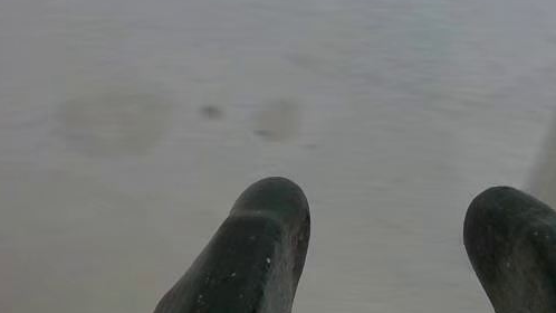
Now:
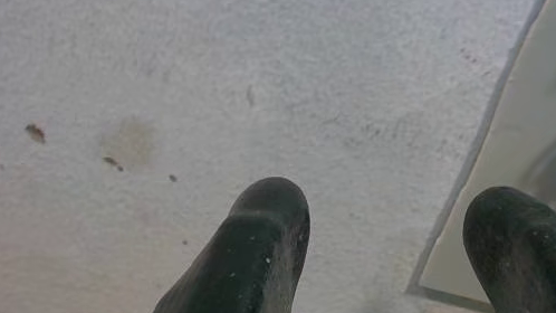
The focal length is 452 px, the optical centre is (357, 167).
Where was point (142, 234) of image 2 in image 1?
hidden
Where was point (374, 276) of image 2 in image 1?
hidden
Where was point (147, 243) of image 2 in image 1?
hidden
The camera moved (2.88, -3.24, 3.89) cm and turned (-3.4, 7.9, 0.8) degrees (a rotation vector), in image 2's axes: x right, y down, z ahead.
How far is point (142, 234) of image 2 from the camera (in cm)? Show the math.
Match in image 1: hidden, so can't triangulate
Depth by eye ~ 21.7 cm
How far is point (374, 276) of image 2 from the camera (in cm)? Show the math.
Match in image 1: hidden, so can't triangulate
Depth by eye ~ 22.2 cm
